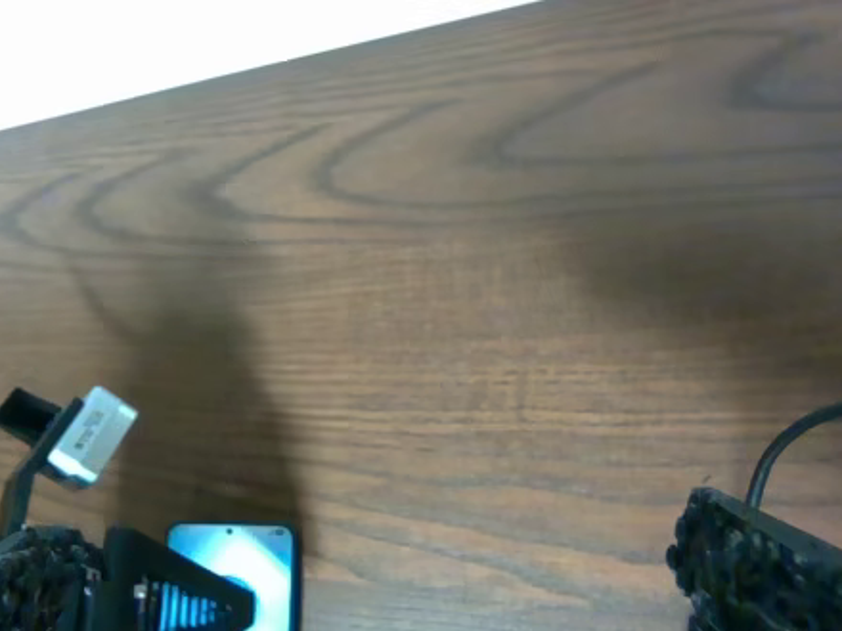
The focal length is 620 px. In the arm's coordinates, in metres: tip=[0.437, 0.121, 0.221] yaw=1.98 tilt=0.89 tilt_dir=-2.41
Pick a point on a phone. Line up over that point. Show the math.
Phone: at (247, 553)
Where the gripper would land: (515, 592)
Gap right in the image ≈ -0.138 m
Gap up in the image ≈ 0.018 m
Image right, in the arm's axes = (cos(yaw), sin(yaw)) = (cos(1.98), sin(1.98)) = (-0.398, 0.917)
Image up, in the arm's axes = (-sin(yaw), cos(yaw)) = (-0.917, -0.398)
Move = gap right · image right + gap up · image up = -0.138 · (-0.398, 0.917) + 0.018 · (-0.917, -0.398) = (0.038, -0.134) m
Target = tip + move = (0.437, 0.121) + (0.038, -0.134) = (0.475, -0.013) m
Distance to move = √(0.038² + (-0.134)²) = 0.139 m
Lined up before moving (within 0.02 m)? 0.139 ≥ 0.02, so no
